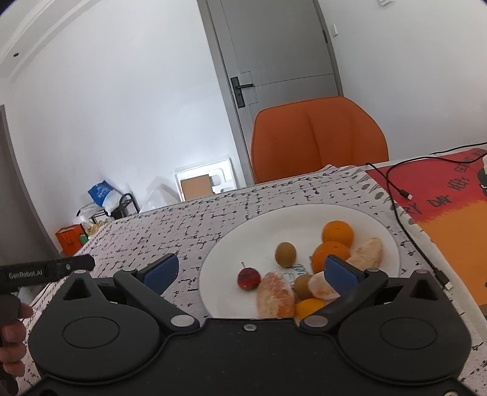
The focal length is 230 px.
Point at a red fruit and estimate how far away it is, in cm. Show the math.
Pixel: (249, 278)
Edge pixels: (237, 279), (260, 279)
Apparent span = 260 - 237 = 23 px
Physical span: about 2.5 cm
Distance = focal length * physical span / apparent span = 230 * 2.5 / 23 = 25.0 cm
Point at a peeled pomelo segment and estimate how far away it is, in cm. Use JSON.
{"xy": [274, 290], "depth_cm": 20.1}
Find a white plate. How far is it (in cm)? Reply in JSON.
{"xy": [252, 242], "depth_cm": 28.7}
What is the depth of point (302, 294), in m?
0.191
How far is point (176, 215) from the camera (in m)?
0.479
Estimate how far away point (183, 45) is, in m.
1.357
